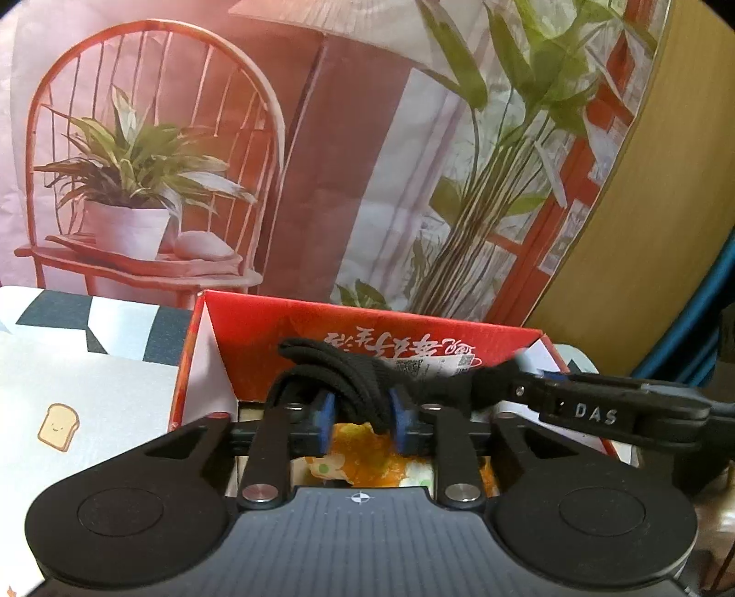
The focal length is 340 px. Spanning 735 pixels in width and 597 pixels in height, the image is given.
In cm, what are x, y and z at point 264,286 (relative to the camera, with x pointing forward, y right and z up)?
(53.3, -15.3, 3.5)

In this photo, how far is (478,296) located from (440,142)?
0.288 metres

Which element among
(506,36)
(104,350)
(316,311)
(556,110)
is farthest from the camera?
(556,110)

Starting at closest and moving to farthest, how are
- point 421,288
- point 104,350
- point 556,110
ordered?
point 104,350 → point 556,110 → point 421,288

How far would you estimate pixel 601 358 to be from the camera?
2.009ft

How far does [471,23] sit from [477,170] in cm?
21.4

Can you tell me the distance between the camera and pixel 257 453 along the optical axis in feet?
0.245

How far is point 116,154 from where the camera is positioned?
13.24 inches

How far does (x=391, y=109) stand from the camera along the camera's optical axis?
37.4 centimetres

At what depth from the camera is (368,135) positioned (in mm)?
395

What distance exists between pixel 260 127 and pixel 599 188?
1.817 ft

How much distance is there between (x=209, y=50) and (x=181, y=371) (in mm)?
360

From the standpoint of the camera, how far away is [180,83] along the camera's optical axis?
30.2 cm

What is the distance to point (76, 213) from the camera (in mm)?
367

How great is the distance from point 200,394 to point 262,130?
326mm

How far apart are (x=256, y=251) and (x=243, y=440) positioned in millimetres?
431

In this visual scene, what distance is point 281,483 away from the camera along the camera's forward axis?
63mm

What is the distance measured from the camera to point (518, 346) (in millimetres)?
312

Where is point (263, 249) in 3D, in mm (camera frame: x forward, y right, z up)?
(486, -142, 86)

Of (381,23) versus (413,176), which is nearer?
(381,23)

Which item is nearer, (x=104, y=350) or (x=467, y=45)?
(x=104, y=350)

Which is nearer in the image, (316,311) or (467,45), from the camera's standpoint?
(316,311)

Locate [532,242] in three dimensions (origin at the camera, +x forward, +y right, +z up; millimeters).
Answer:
(535, 296, 113)
